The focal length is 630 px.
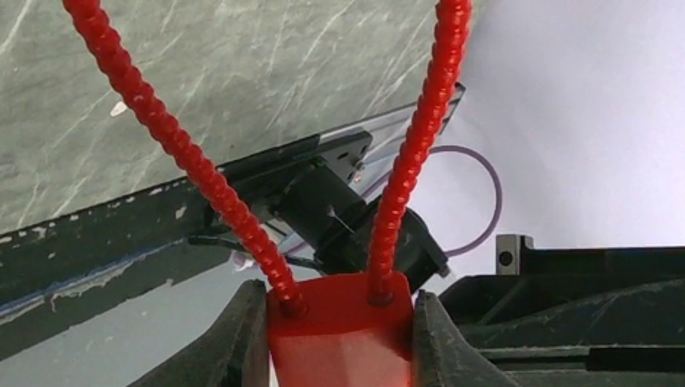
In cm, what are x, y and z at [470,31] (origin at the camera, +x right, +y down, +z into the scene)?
(14.5, -18.1, 70.8)

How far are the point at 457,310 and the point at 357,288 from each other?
102 mm

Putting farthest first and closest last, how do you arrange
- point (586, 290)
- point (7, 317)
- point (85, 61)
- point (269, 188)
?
point (269, 188) → point (7, 317) → point (85, 61) → point (586, 290)

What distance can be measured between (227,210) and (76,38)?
227 millimetres

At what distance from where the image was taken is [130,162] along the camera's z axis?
0.399 m

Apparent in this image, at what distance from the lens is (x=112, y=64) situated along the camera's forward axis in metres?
0.105

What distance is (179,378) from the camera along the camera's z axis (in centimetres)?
8.8

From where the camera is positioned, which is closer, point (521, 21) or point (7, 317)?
point (7, 317)

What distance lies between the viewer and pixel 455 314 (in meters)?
0.231

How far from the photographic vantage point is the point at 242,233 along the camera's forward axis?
12.6cm

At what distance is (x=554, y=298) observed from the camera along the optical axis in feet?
0.719

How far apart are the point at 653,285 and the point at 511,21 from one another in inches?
22.24

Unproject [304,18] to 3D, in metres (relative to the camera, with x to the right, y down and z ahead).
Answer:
(-0.025, -0.119, 0.435)

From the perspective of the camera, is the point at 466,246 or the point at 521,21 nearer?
the point at 521,21

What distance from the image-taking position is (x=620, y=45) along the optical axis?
637mm

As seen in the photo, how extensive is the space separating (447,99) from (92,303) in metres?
0.420

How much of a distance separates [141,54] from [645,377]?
290 millimetres

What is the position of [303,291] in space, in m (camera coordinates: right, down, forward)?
(-0.009, 0.022, 0.139)

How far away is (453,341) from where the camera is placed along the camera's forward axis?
0.106 metres

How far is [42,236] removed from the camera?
38.3cm

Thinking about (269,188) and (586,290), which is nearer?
(586,290)

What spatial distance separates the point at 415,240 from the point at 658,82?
0.328 m

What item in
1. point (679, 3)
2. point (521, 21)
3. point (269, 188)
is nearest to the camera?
point (269, 188)
